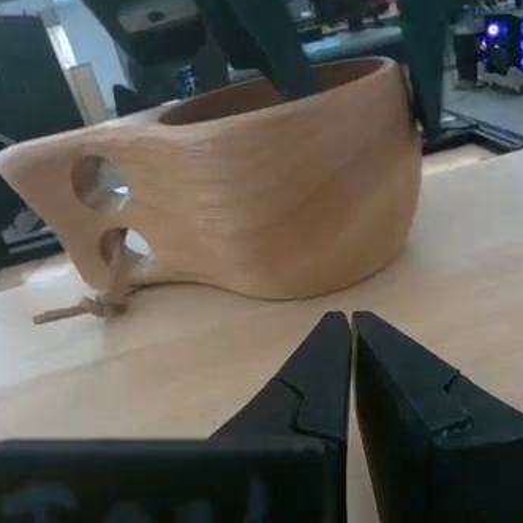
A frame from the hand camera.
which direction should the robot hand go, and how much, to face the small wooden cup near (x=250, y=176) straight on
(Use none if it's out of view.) 2.4 centimeters left and 2.2 centimeters up
